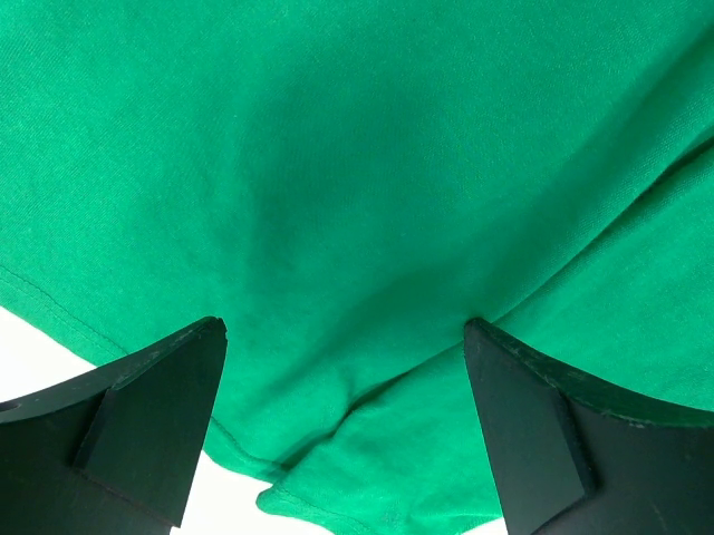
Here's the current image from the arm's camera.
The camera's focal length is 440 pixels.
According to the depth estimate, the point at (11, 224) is 17 centimeters from the camera.
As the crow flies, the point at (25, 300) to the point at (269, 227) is 12 centimeters.
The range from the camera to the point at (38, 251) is 17 centimeters.
